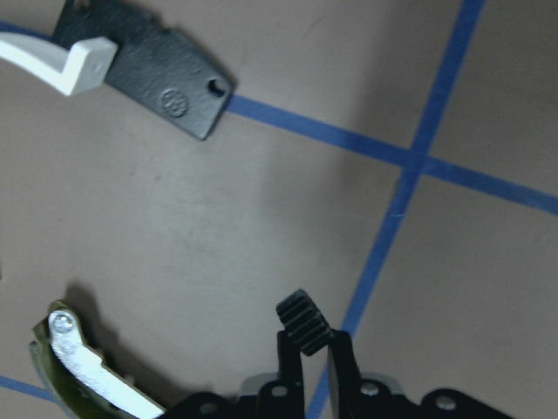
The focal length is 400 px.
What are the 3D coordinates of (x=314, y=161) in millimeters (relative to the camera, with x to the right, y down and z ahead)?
(18, -27, 221)

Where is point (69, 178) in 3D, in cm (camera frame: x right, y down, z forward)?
(-12.3, -1.9, 23.5)

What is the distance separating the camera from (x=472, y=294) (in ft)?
0.787

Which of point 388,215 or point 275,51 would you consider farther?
point 388,215

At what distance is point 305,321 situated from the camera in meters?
0.153

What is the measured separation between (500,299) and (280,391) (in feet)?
0.599

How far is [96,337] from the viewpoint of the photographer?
0.886 feet

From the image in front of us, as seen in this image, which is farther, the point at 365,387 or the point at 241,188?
the point at 241,188

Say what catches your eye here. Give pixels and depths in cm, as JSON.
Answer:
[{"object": "flat black bracket", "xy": [153, 83], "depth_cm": 20.4}, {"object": "small black bearing gear", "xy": [302, 322], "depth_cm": 15.3}]

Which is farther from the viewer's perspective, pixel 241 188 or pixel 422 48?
pixel 241 188

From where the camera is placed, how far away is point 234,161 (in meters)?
0.224

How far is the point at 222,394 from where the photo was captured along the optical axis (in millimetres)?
278

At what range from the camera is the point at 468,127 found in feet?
0.687

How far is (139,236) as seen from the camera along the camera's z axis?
0.243 metres

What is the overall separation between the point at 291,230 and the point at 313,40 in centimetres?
10.3

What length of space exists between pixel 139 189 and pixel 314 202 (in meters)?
0.101

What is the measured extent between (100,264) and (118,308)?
0.104ft

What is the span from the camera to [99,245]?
0.812 ft
